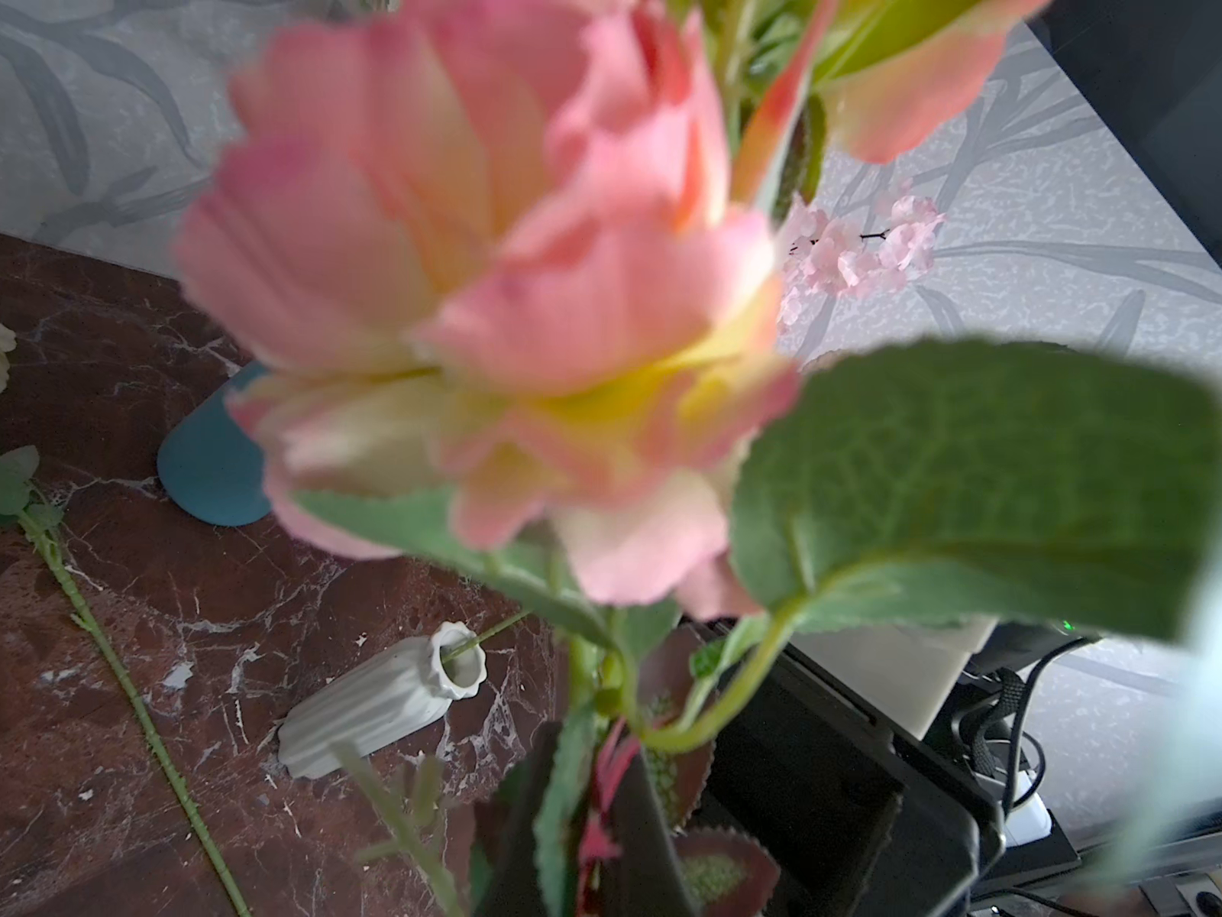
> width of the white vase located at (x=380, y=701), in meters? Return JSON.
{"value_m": 0.058}
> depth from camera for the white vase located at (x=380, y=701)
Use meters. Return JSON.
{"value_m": 0.365}
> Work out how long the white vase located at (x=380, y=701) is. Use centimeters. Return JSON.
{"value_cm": 18.5}
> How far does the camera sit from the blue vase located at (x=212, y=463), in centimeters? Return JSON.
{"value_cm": 41.2}
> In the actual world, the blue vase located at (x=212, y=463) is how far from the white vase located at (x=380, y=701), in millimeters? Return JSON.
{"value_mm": 226}
